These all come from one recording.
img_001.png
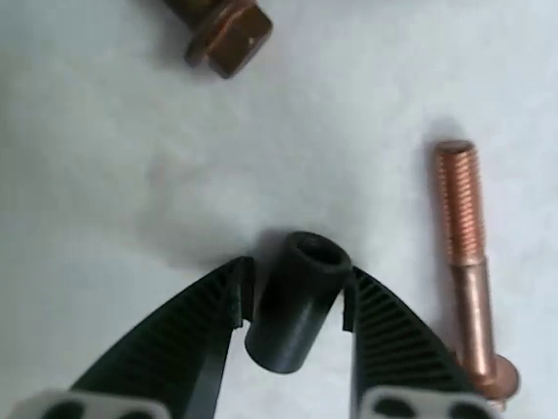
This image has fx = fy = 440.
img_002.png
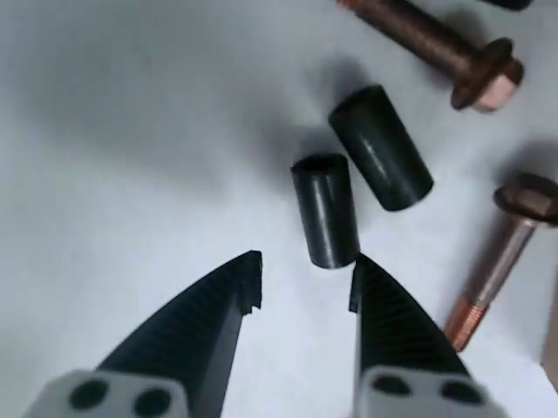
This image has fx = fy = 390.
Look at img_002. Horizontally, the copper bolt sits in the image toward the right.
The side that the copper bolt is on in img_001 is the right.
